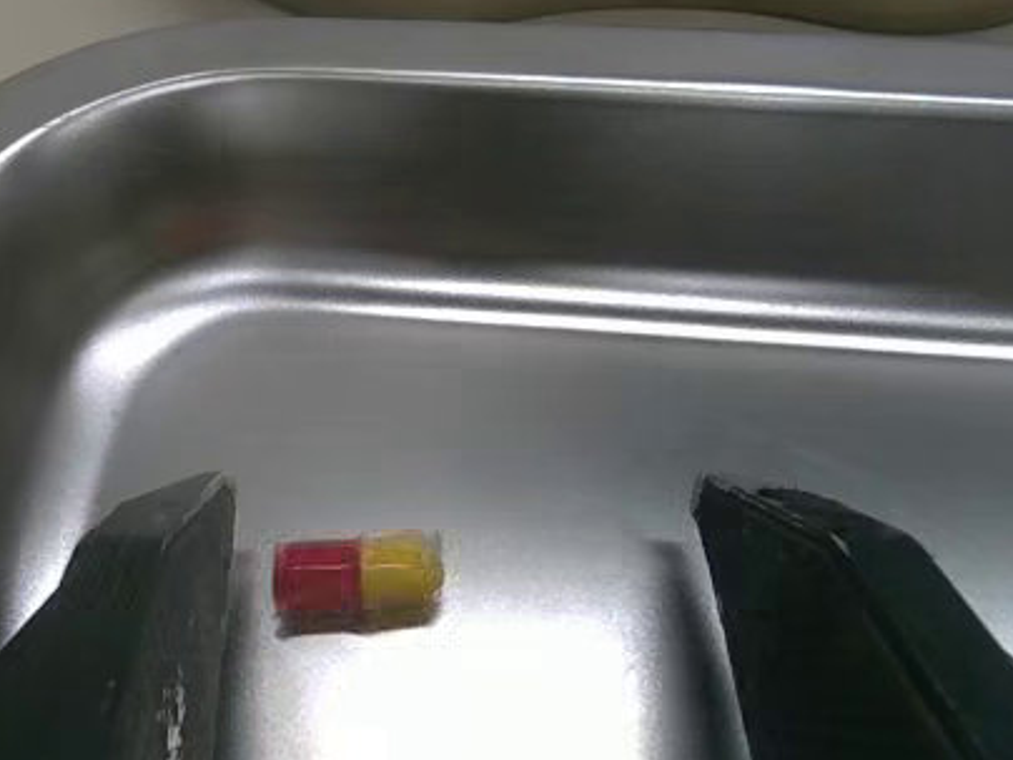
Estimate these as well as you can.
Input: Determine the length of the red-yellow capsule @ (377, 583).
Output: About 0.7 inches.
